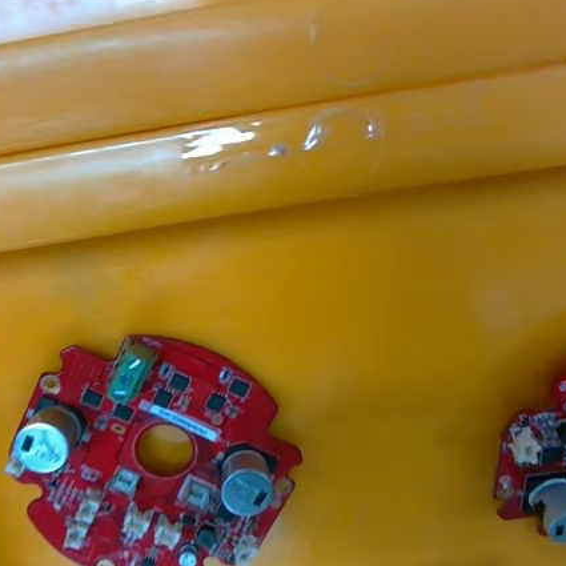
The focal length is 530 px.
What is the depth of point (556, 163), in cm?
8.6
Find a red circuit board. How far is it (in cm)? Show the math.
Position in the image: (188, 378)
Edge pixels: (27, 409), (278, 513)
Span in pixels = sqrt((278 - 27)^2 + (513 - 409)^2) = 272 px
Real span: about 9.1 cm
Depth = focal length * real span / span in pixels = 530 * 9.1 / 272 = 17.7 cm
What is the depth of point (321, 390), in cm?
17.1
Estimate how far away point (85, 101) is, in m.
0.082
